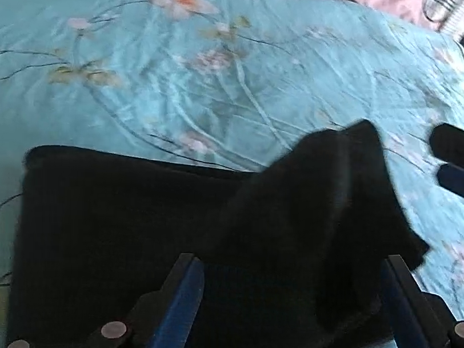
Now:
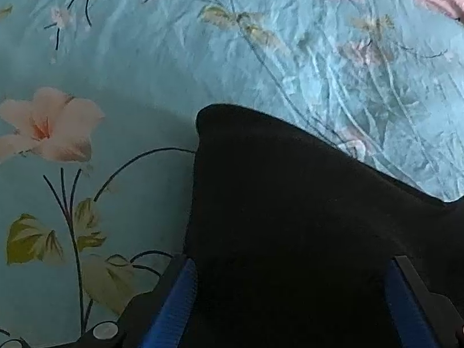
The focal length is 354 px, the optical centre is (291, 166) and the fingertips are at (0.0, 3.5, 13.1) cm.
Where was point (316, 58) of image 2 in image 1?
[158, 80]
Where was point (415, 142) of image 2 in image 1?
[263, 126]
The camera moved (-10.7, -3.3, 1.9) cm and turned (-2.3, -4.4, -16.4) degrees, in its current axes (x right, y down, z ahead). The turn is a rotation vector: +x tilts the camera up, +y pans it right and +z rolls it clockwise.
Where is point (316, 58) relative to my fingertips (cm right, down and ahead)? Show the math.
In image 1: (158, 80)
Lens distortion: too large to triangulate
Estimated depth: about 33.7 cm
Right of the camera: about 2.5 cm
Down from the camera: about -10.7 cm
From the fingertips = (right, down, depth) - fingertips = (2.5, -10.7, 33.7) - (0.0, 3.5, 13.1) = (2.5, -14.2, 20.6) cm
Would closing now pinch that exact spot? no
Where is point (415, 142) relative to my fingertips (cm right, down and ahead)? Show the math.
In image 1: (263, 126)
Lens distortion: small
Without the rotation = (263, 126) rotated by (2.3, 4.4, 16.4) degrees = (304, 109)
Disparity in x = 304 - 415 = -111 px
Pixels from centre = 304 - 291 = 13 px
Depth = (focal length * move right - pixels from centre * move ahead) / disparity = (354 * (-10.7) - 13 * 1.9) / (-111) = (-3787.8 - 24.7) / (-111) = -3812.5 / (-111) = 34.3 cm
Right of the camera: about 12.6 cm
Down from the camera: about -2.5 cm
From the fingertips = (right, down, depth) - fingertips = (12.6, -2.5, 34.3) - (0.0, 3.5, 13.1) = (12.6, -6.0, 21.2) cm
Would closing now pinch that exact spot? no
